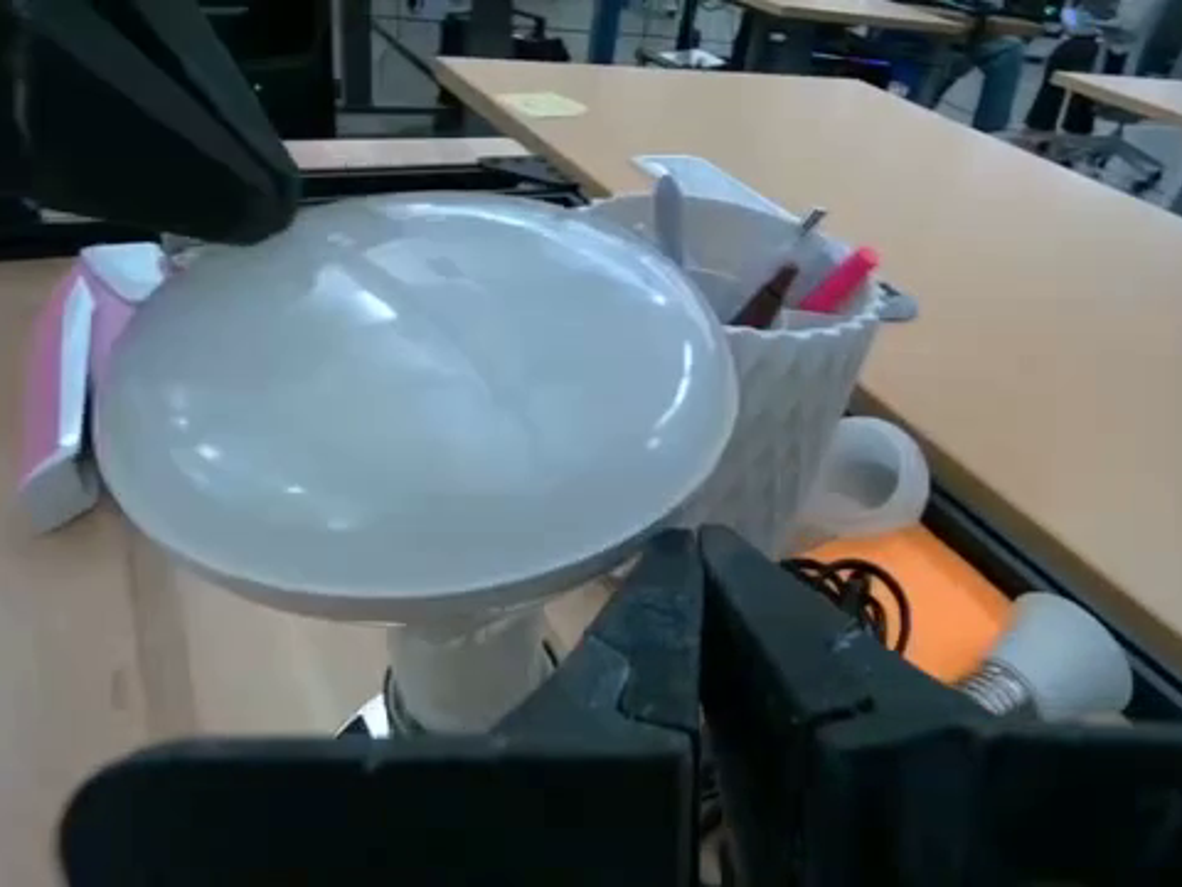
The real width of the dome is roughly 0.09m.
The bulb lies at roughly 0.27m from the camera.
From where the picture was taken, the dome is about 0.11m away.
